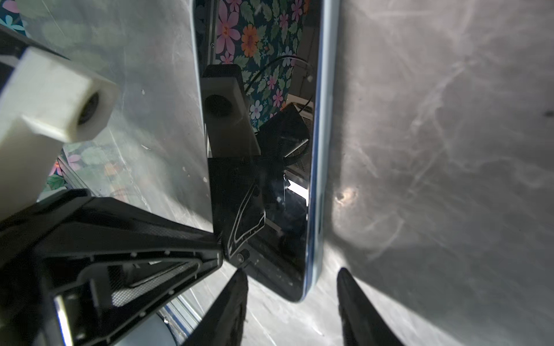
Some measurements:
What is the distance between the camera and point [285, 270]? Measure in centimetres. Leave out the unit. 10.4
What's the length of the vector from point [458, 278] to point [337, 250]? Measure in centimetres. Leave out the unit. 4.8
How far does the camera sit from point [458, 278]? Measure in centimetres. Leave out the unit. 7.5
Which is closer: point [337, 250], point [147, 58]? point [337, 250]
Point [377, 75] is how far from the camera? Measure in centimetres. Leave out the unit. 7.1
